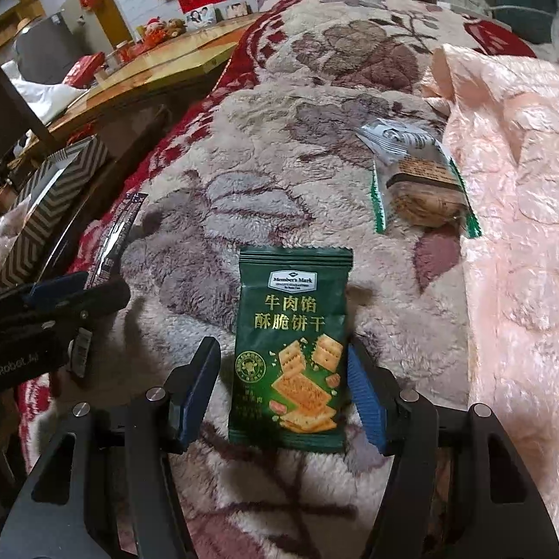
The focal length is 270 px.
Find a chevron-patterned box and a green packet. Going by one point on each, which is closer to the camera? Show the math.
Chevron-patterned box: at (73, 167), depth ≈ 20.9 cm
Green packet: at (291, 336), depth ≈ 10.9 cm
Compare the depths: 10.9 < 20.9
Closer to the camera: green packet
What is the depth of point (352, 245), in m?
0.146
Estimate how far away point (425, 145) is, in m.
0.151
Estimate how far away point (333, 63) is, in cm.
25.6
